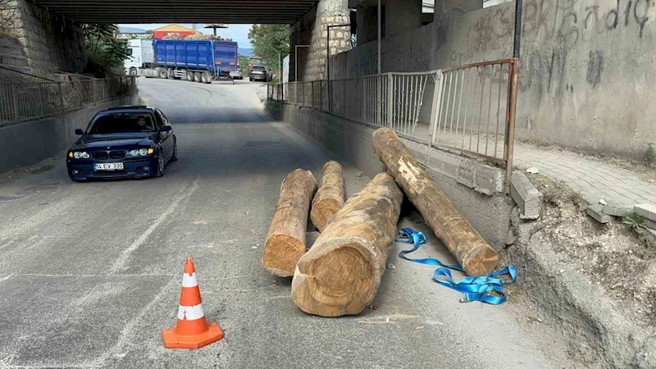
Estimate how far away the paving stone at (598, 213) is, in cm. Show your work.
Endpoints: (588, 205), (610, 222)
Real size ~ 22.0 cm
Apparent size = sqrt((610 - 588)**2 + (222 - 205)**2) = 28 px
Focal length ~ 550 px
Depth = focal length * real size / apparent size = 550 * 22.0 / 28 = 432.1 cm
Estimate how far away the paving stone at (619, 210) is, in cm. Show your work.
Endpoints: (602, 207), (632, 212)
Real size ~ 23.4 cm
Apparent size = sqrt((632 - 602)**2 + (212 - 207)**2) = 30 px
Depth = focal length * real size / apparent size = 550 * 23.4 / 30 = 429.0 cm
